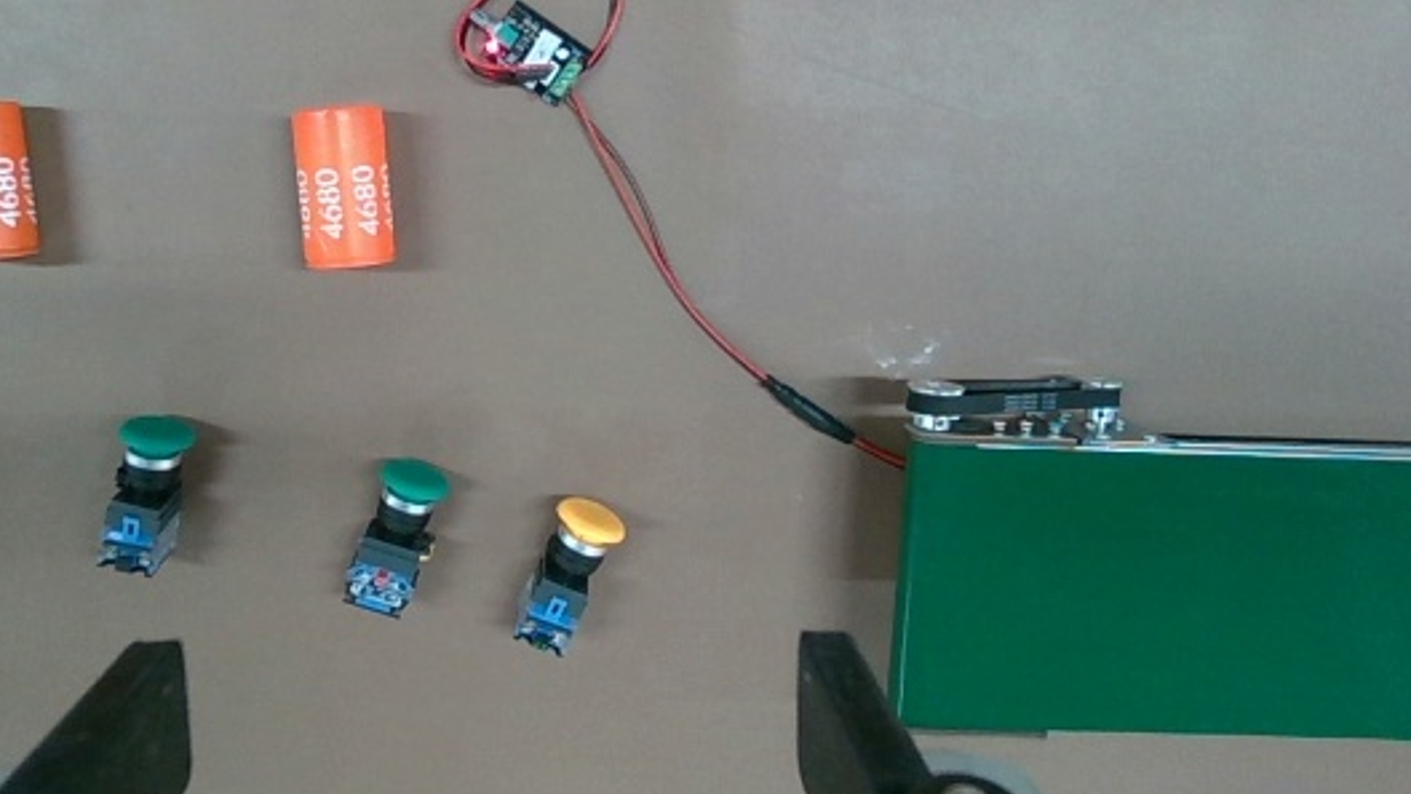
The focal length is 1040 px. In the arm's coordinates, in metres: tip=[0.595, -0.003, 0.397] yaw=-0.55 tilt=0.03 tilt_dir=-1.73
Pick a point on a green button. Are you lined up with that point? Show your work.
Green button: at (156, 437)
Going straight down, the gripper lands at: (536, 293)
Offset right in the picture ≈ -0.202 m
Offset up in the picture ≈ -0.067 m
Picture right, in the arm's axes = (cos(yaw), sin(yaw)) = (cos(-0.55), sin(-0.55)) = (0.853, -0.523)
Picture up, in the arm's axes = (-sin(yaw), cos(yaw)) = (0.523, 0.853)
Move = offset right × picture right + offset up × picture up = -0.202 × (0.853, -0.523) + (-0.067) × (0.523, 0.853) = (-0.207, 0.048) m
Target = tip + move = (0.595, -0.003) + (-0.207, 0.048) = (0.388, 0.045) m
Length of the move = √((-0.207)² + 0.048²) = 0.212 m
Lined up (within 0.02 m)? 0.212 ≥ 0.02, so no
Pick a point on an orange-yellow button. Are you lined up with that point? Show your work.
Orange-yellow button: at (594, 525)
Going straight down, the gripper lands at: (536, 293)
Offset right in the picture ≈ 0.029 m
Offset up in the picture ≈ -0.120 m
Picture right, in the arm's axes = (cos(yaw), sin(yaw)) = (cos(-0.55), sin(-0.55)) = (0.853, -0.523)
Picture up, in the arm's axes = (-sin(yaw), cos(yaw)) = (0.523, 0.853)
Move = offset right × picture right + offset up × picture up = 0.029 × (0.853, -0.523) + (-0.120) × (0.523, 0.853) = (-0.038, -0.118) m
Target = tip + move = (0.595, -0.003) + (-0.038, -0.118) = (0.557, -0.121) m
Length of the move = √((-0.038)² + (-0.118)²) = 0.124 m
Lined up (within 0.02 m)? 0.124 ≥ 0.02, so no
